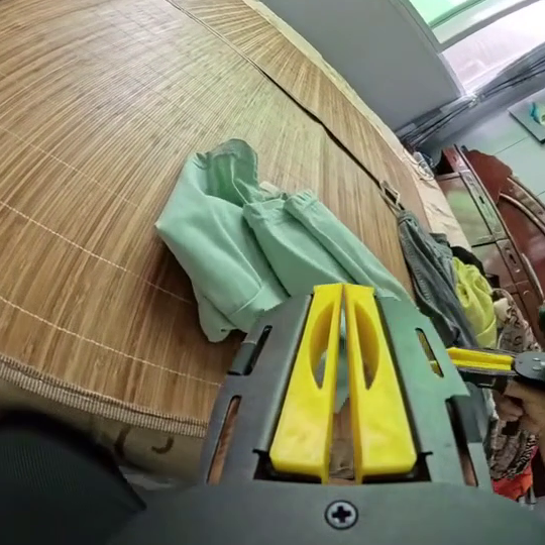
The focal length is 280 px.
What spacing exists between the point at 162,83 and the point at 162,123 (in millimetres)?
112

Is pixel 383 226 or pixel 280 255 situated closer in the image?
pixel 280 255

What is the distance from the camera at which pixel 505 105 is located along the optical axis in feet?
6.043

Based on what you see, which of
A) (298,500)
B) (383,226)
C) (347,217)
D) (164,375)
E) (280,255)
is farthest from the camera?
(383,226)

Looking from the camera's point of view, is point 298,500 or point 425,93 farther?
point 425,93

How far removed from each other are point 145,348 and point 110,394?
51 millimetres

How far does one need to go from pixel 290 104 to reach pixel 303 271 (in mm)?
599

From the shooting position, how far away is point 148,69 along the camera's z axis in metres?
0.403

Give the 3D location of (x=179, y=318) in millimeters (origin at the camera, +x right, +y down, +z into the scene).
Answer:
(-92, 43, 273)

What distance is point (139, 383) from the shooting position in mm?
220

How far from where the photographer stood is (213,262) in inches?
10.79

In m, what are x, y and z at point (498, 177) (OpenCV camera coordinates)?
(1.669, -0.784, 1.650)

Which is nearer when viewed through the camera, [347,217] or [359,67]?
[347,217]

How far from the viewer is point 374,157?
1.064 metres

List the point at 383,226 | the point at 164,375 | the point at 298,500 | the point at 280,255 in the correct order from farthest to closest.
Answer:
the point at 383,226, the point at 280,255, the point at 164,375, the point at 298,500

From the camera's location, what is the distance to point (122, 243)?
0.874ft

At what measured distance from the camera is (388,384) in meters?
0.073

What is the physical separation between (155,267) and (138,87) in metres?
0.306

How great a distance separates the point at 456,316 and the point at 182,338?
67.3 cm

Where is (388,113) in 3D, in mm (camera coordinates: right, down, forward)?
(996, -1512, 2283)

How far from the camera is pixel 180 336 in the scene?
26.5cm

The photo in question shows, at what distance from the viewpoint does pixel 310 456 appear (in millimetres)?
59

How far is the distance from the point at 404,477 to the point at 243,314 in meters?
0.227
